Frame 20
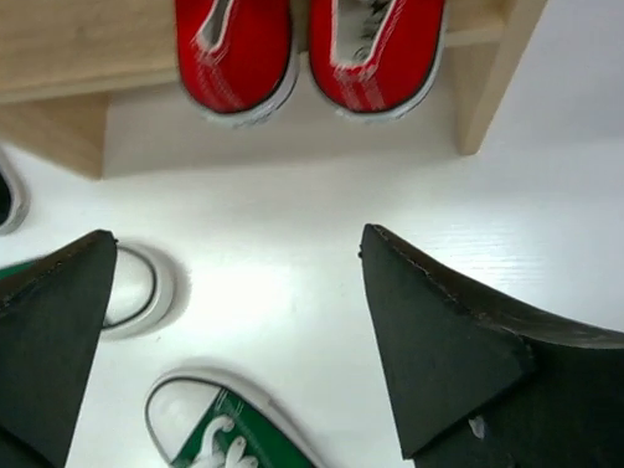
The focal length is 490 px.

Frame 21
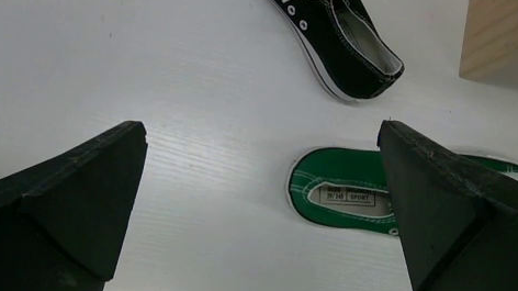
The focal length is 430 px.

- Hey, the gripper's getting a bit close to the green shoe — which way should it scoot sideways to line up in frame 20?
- Left
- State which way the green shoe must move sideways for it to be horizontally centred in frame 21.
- Left
